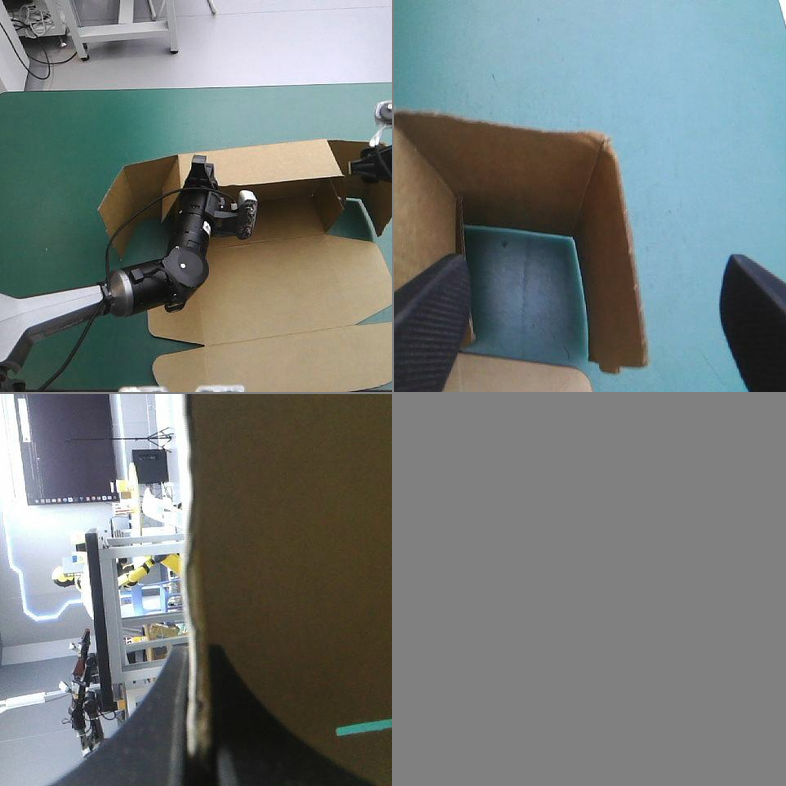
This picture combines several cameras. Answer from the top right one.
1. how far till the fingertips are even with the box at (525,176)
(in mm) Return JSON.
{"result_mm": 139}
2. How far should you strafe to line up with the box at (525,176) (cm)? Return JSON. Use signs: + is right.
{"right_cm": -4.3}
